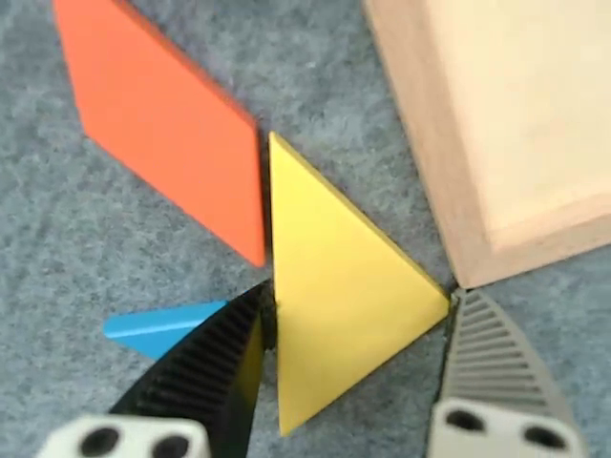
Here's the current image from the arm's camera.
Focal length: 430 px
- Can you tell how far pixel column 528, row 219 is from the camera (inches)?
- Approximately 4.2 in.
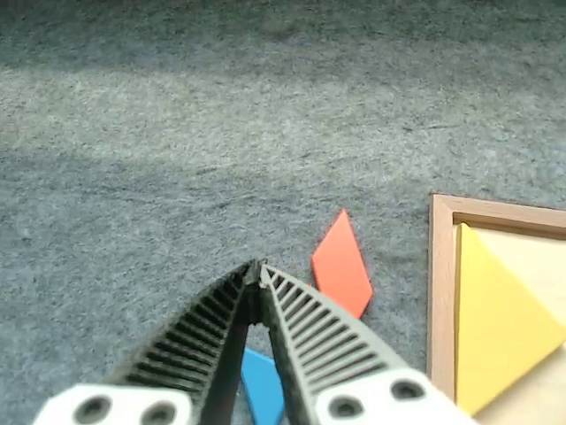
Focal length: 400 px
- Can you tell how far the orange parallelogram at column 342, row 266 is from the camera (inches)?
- Approximately 7.8 in.
